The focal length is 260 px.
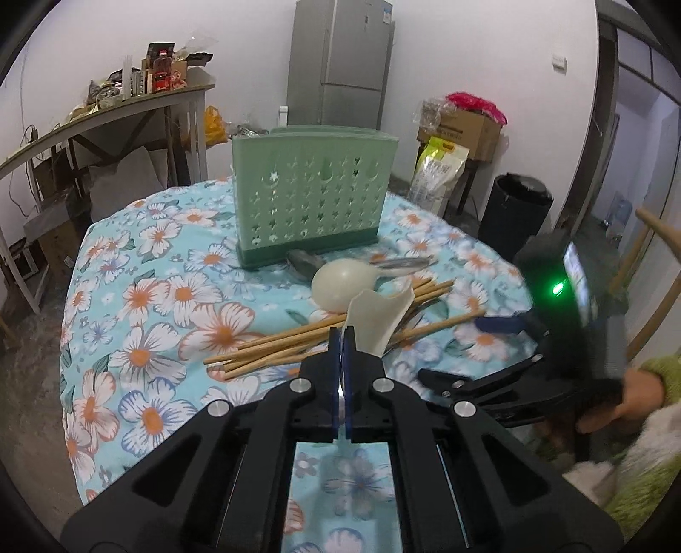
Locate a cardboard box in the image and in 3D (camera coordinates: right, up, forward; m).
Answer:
(464,127), at (0.715, 0.841, 1.250)

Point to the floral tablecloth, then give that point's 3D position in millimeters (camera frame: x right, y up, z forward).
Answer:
[170,263], at (-188, 8, 243)

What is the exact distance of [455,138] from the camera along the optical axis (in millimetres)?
1321

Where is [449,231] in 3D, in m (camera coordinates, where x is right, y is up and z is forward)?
(0.168, 0.063, 0.384)

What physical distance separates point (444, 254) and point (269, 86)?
2271mm

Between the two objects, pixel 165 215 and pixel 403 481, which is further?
pixel 165 215

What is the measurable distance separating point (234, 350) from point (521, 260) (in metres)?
0.207

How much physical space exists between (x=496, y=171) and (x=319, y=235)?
5.609 ft

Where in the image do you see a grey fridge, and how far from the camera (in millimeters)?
(340, 64), 1472 millimeters

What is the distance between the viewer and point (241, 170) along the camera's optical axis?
8.30 inches

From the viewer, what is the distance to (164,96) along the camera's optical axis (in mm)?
591

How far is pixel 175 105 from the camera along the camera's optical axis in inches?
53.01

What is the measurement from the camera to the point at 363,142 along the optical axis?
25.1cm

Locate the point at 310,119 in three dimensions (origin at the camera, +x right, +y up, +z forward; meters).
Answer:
(-0.244, 1.180, 1.790)

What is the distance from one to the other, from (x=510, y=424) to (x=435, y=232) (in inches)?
11.94

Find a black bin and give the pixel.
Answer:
(515, 208)

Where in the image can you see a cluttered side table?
(127, 106)

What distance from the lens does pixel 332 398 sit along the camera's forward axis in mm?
76

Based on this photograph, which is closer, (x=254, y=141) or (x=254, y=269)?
(x=254, y=141)

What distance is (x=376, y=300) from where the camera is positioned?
170 millimetres

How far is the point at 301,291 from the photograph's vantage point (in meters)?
0.250

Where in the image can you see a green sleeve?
(648,489)

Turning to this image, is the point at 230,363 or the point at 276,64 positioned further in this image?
the point at 276,64
